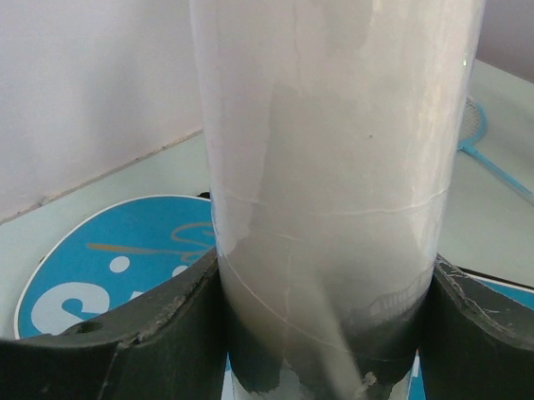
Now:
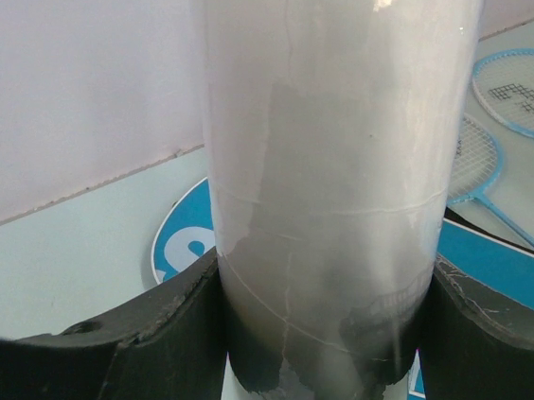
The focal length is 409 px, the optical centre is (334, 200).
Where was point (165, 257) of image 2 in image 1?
[32, 323]
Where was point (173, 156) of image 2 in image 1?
[38, 205]
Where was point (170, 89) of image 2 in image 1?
[25, 131]
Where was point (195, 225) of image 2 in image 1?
[70, 281]
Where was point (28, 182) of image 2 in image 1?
out of view
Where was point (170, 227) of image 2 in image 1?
[38, 286]
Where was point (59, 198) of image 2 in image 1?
out of view
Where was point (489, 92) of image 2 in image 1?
hidden
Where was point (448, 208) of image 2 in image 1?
hidden
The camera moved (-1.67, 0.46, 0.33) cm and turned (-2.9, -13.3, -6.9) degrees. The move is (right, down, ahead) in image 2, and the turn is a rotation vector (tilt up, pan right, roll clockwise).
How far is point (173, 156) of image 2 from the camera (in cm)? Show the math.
Same point in image 1: (38, 205)
Lens distortion: small
Corrected for the turn = (38, 205) rotated by (2.9, 13.3, 6.9) degrees = (166, 159)
Parallax in x = 166 - 173 = -7 px, too small to triangulate
Estimated depth ≈ 62.9 cm
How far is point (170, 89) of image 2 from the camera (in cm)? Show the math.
Same point in image 1: (25, 131)
Lens distortion: small
Corrected for the turn = (25, 131) rotated by (2.9, 13.3, 6.9) degrees = (161, 92)
Parallax in x = 161 - 170 = -9 px, too small to triangulate
Estimated depth ≈ 56.8 cm
